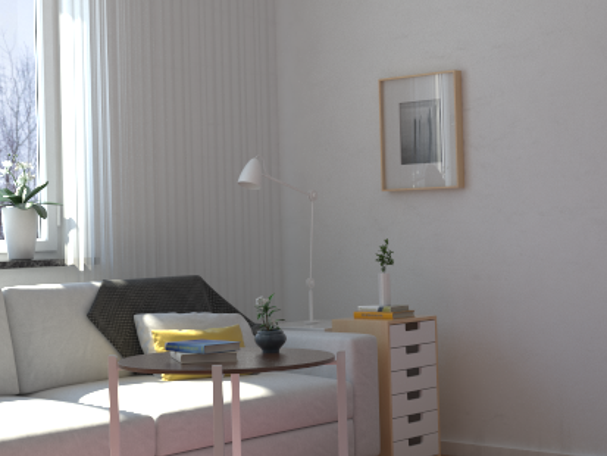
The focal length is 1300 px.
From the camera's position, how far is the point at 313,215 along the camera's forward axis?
641 cm

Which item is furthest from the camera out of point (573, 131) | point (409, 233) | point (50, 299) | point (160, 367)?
point (409, 233)

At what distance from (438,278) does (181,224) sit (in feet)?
3.92

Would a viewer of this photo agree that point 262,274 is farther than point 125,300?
Yes

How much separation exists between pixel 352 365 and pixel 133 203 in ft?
4.14

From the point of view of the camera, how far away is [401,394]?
5453 mm

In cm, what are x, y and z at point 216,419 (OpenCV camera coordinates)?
(-23, 50, 339)

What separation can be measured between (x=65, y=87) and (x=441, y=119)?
65.7 inches

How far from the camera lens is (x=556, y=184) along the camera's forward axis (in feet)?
18.1

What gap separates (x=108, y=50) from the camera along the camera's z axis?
5646mm

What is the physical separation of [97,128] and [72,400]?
1.35 m

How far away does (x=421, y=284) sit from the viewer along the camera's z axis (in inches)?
236

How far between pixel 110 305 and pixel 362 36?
74.1 inches

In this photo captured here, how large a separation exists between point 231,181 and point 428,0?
1.25 meters

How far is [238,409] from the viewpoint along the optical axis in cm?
404

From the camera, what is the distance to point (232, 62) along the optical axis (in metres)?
6.23

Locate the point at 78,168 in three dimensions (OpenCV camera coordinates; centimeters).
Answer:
(-95, -25, 547)

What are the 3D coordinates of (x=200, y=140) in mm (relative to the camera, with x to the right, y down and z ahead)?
(-477, -405, 6019)

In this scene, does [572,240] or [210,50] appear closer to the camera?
[572,240]

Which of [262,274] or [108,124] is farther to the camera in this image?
[262,274]

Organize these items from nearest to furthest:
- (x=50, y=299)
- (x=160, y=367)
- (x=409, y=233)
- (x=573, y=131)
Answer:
1. (x=160, y=367)
2. (x=50, y=299)
3. (x=573, y=131)
4. (x=409, y=233)

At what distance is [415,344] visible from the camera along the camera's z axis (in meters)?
5.70

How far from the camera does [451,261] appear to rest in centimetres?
587
